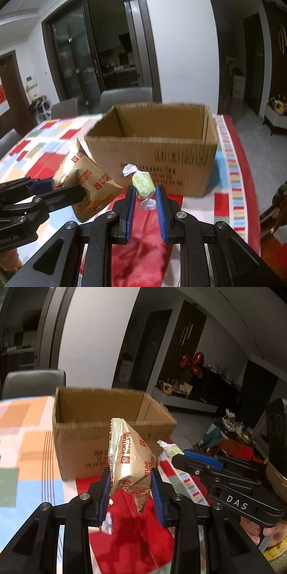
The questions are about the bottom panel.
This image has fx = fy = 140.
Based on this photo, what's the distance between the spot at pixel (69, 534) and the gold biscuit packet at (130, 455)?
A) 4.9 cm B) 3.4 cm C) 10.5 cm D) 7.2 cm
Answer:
D)
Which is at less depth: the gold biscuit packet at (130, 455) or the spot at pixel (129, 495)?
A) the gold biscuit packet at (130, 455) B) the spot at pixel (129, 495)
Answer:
A)
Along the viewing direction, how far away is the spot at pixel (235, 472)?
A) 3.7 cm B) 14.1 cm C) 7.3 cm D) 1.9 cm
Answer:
B)
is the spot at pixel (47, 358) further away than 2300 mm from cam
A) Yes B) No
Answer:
B)
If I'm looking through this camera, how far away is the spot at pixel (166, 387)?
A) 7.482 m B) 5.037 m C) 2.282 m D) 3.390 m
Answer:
C)
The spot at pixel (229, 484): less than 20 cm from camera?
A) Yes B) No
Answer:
A)
